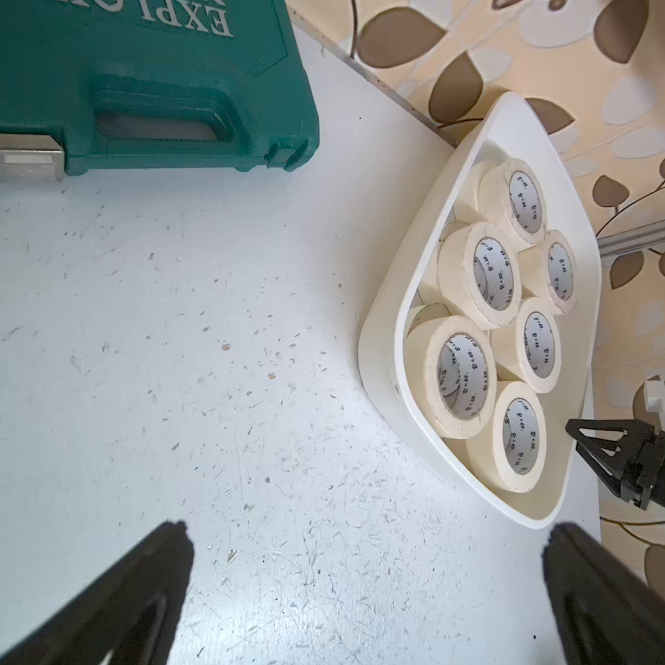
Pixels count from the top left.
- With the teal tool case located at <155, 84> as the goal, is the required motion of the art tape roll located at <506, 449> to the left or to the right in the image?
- Left.
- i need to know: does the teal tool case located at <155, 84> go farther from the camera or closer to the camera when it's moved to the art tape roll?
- Farther.
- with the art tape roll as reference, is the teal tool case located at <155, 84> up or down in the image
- Up.
